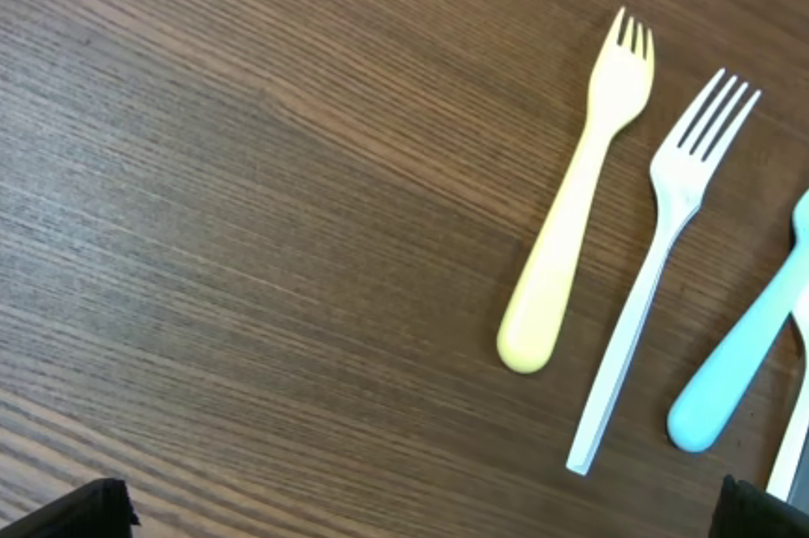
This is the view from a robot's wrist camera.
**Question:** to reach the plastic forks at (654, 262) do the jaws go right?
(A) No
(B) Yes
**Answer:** B

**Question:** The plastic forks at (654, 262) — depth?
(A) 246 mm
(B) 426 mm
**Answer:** A

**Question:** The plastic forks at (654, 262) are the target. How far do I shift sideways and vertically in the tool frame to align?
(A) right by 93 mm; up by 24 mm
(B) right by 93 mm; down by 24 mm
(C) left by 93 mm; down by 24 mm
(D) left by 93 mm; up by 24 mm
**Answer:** B

